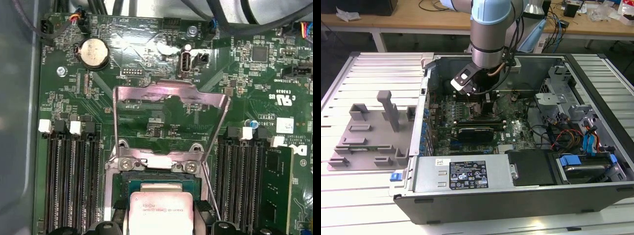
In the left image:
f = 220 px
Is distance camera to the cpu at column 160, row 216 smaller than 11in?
yes
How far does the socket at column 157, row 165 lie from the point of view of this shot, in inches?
6.3in
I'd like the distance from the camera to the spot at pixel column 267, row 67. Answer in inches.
6.7in
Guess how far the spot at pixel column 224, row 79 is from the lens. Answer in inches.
6.7in
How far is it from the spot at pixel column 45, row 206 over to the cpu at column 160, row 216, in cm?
8.6cm
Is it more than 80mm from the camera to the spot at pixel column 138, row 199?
yes
